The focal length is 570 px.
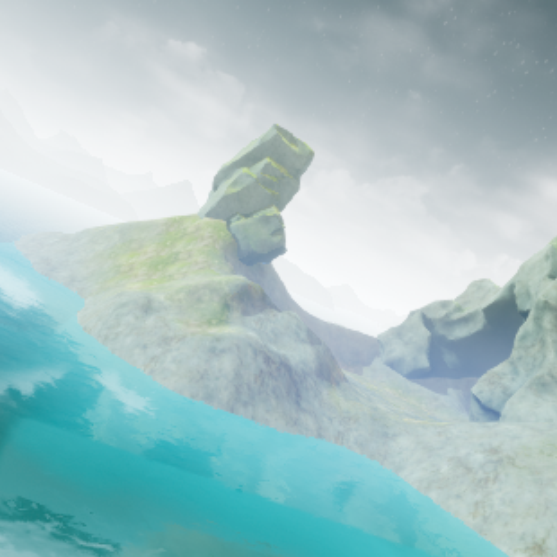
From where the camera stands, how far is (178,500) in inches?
1240

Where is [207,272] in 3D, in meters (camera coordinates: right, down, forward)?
(-7.08, -0.31, 56.40)

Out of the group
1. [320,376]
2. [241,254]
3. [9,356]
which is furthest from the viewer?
[241,254]

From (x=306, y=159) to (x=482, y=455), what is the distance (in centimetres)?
4387

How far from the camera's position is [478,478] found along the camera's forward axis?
39522mm

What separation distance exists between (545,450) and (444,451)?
7136 millimetres

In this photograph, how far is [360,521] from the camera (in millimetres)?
35164

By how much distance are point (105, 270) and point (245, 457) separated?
3215 centimetres

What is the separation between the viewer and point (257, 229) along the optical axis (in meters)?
67.4

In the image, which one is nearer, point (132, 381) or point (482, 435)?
point (132, 381)

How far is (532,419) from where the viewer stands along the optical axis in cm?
4752

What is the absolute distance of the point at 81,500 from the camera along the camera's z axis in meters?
28.2

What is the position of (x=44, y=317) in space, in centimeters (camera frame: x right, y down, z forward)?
(-2206, 383, 5269)

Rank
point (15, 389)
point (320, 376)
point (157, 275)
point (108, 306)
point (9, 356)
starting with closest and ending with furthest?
point (15, 389), point (9, 356), point (108, 306), point (320, 376), point (157, 275)

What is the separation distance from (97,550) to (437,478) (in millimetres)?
24417

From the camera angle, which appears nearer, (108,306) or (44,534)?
(44,534)

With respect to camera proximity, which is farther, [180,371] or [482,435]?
[482,435]

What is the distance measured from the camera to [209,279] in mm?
51936

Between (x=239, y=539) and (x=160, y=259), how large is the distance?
3629 centimetres

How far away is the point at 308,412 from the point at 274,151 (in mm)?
38989

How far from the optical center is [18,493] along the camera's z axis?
91.7 ft

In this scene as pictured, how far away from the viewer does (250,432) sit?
38.0 meters

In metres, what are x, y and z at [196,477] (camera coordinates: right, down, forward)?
(-4.90, 11.87, 32.70)
